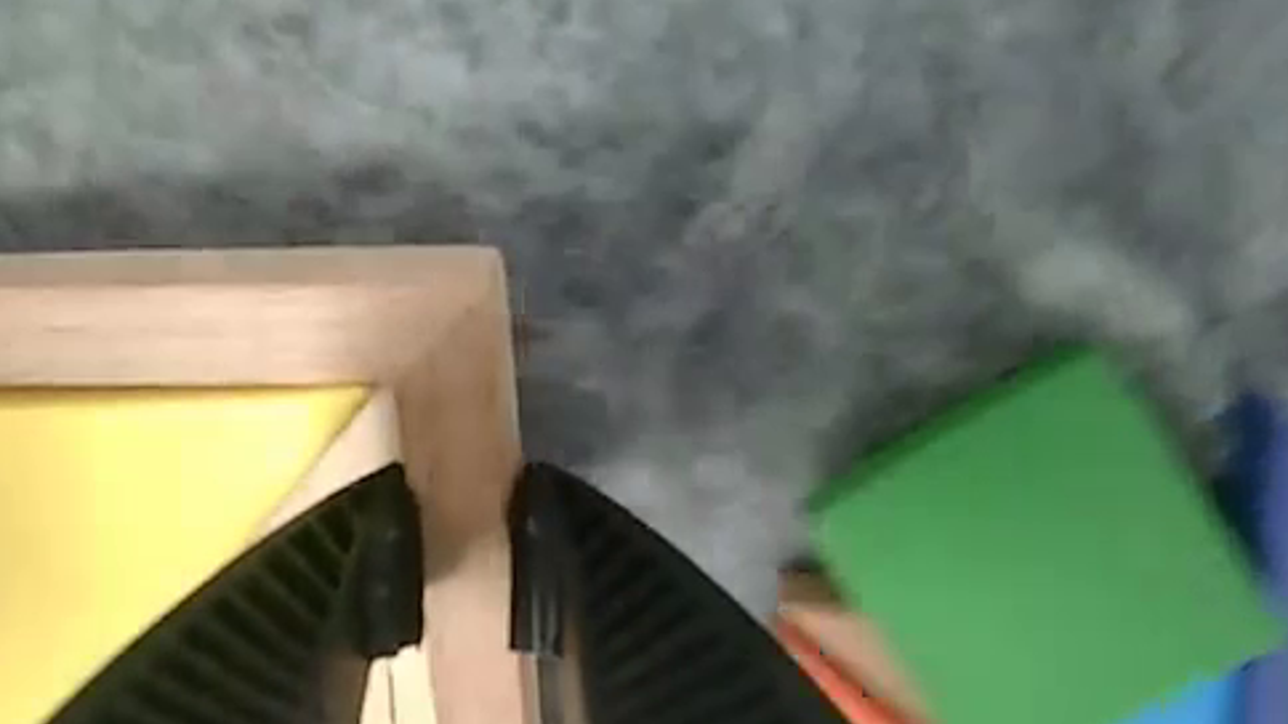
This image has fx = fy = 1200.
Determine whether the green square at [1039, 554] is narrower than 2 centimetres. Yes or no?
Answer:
no
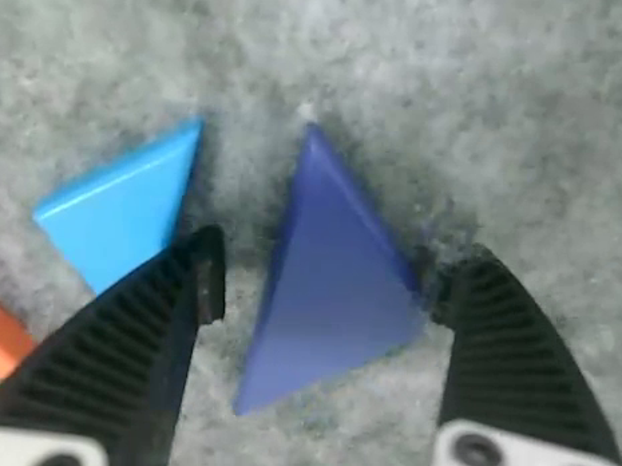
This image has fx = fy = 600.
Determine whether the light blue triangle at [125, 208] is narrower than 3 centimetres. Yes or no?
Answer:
yes
